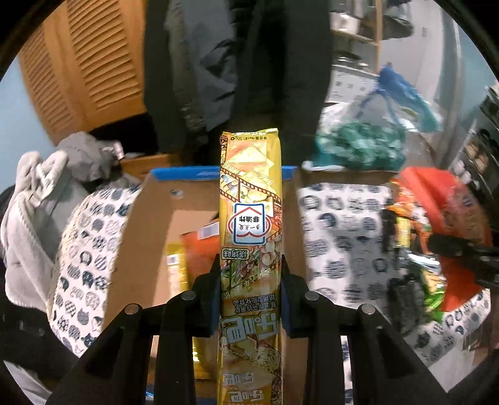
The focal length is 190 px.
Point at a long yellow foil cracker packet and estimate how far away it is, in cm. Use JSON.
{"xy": [250, 364], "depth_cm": 7.7}
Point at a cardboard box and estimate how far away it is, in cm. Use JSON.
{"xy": [179, 200], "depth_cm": 33.7}
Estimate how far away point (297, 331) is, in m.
0.065
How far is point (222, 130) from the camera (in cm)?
56.4
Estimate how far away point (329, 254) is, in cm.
28.6
